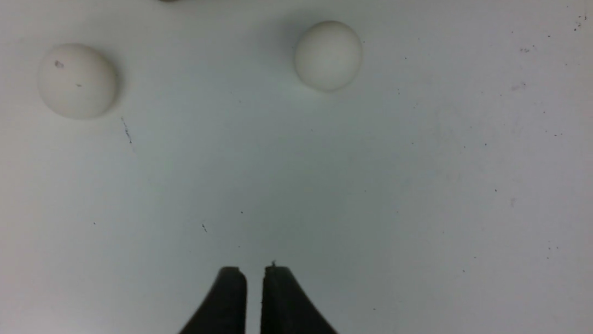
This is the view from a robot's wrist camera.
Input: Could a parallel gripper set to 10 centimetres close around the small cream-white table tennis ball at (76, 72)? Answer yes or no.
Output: yes
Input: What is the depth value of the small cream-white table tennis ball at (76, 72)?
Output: approximately 25.3 centimetres
